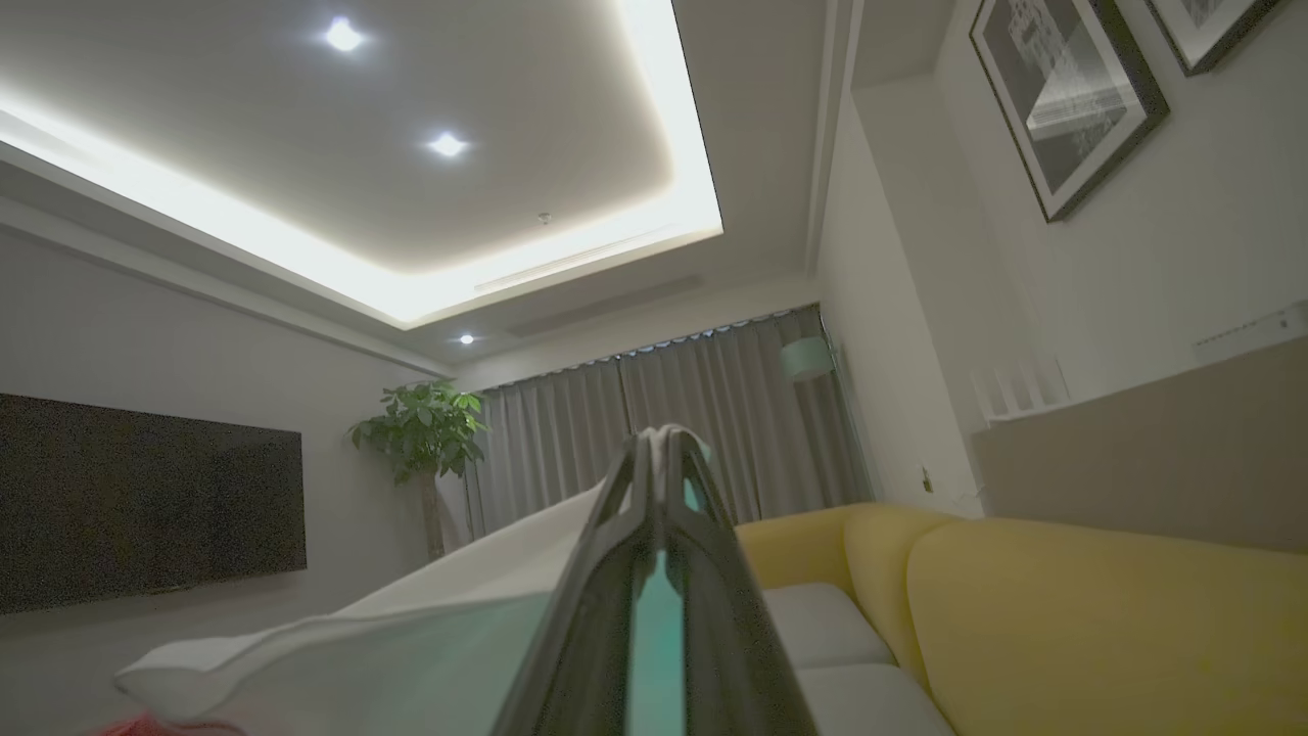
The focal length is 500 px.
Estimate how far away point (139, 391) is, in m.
2.08
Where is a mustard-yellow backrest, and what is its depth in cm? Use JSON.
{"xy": [1101, 632], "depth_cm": 49.6}
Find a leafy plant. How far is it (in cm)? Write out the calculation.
Location: (424, 430)
Opposite edges: (411, 384), (423, 473)
Apparent span = √((423 - 411)² + (473 - 384)²) = 90 px
Real span ≈ 59.2 cm
Depth = focal length · real span / apparent span = 500 · 59.2 / 90 = 328.9 cm
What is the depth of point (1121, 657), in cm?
45.3
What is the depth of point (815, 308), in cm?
355.3
